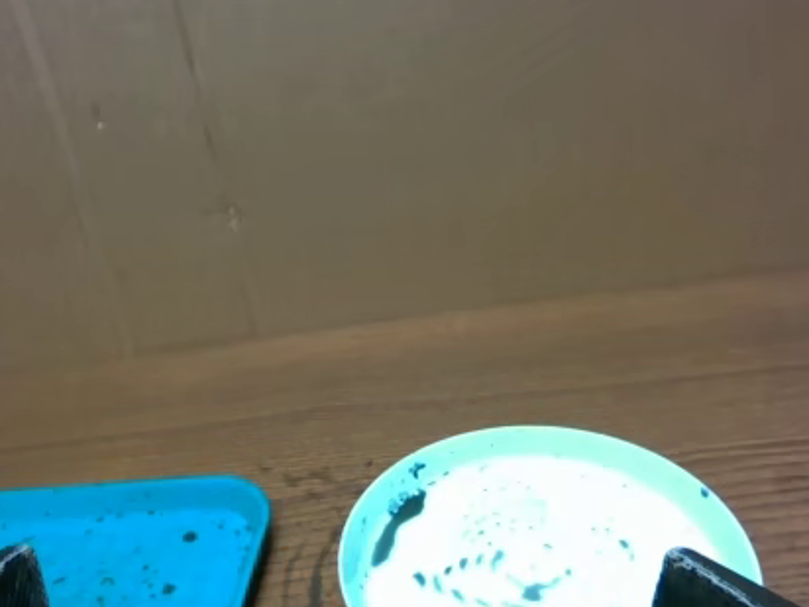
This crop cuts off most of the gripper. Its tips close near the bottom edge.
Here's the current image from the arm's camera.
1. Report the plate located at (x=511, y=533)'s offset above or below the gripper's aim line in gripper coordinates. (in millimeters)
Go 152 mm down.
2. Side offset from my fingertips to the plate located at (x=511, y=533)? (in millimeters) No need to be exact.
84 mm right, more or less.
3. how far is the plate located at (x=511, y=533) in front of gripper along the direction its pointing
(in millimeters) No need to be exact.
Roughly 187 mm ahead of the tips.
